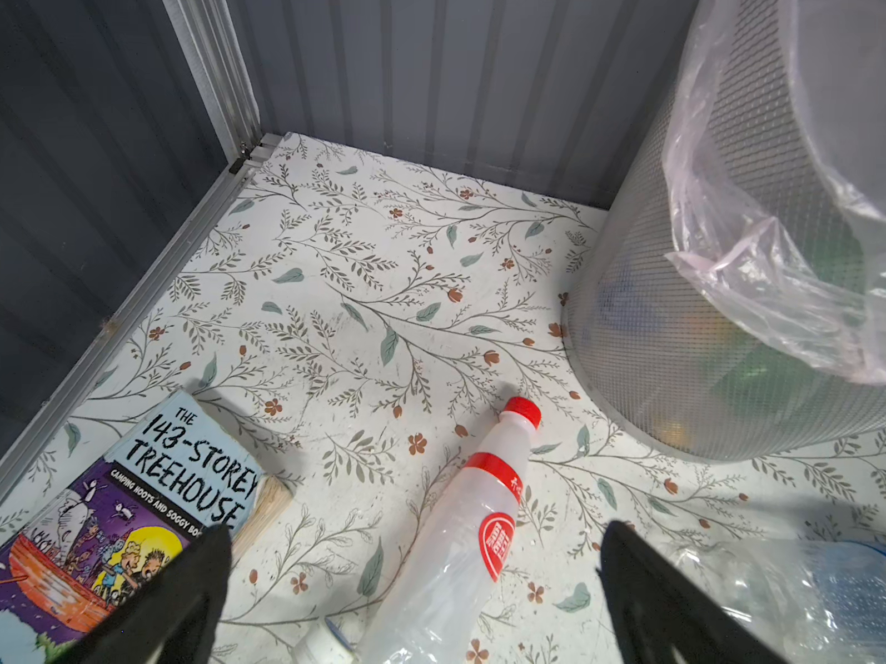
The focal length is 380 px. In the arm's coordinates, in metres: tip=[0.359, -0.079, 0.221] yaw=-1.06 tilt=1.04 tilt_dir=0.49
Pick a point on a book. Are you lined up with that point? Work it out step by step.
Book: pixel (111, 517)
Spot straight below the gripper: (398, 573)
Gap right in the image ≈ -0.198 m
Gap up in the image ≈ 0.033 m
Image right, in the arm's axes = (cos(yaw), sin(yaw)) = (cos(-1.06), sin(-1.06)) = (0.489, -0.872)
Image up, in the arm's axes = (-sin(yaw), cos(yaw)) = (0.872, 0.489)
Move = gap right × image right + gap up × image up = -0.198 × (0.489, -0.872) + 0.033 × (0.872, 0.489) = (-0.068, 0.189) m
Target = tip + move = (0.359, -0.079) + (-0.068, 0.189) = (0.291, 0.110) m
Distance to move = √((-0.068)² + 0.189²) = 0.201 m
Lined up (within 0.02 m)? 0.201 ≥ 0.02, so no
